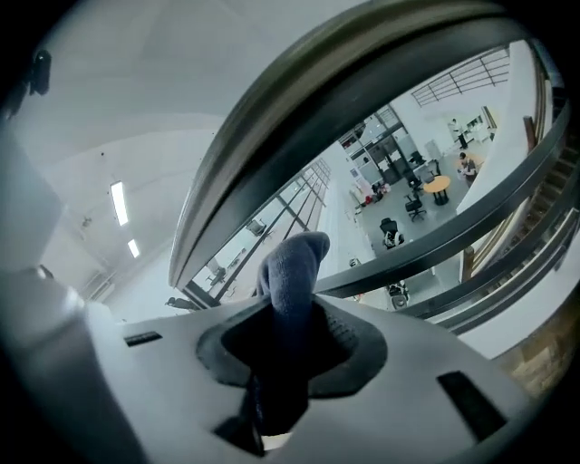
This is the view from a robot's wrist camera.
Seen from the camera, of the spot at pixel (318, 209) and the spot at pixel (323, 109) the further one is the spot at pixel (318, 209).
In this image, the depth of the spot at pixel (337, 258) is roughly 1.40 m.
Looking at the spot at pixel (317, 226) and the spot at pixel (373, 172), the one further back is the spot at pixel (373, 172).
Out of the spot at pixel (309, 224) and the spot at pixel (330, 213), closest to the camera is the spot at pixel (309, 224).
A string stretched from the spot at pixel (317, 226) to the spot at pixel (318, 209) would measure 0.54 m.
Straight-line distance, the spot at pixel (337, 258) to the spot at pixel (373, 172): 7.82 m.
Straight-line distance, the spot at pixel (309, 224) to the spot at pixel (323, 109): 1.92 m.
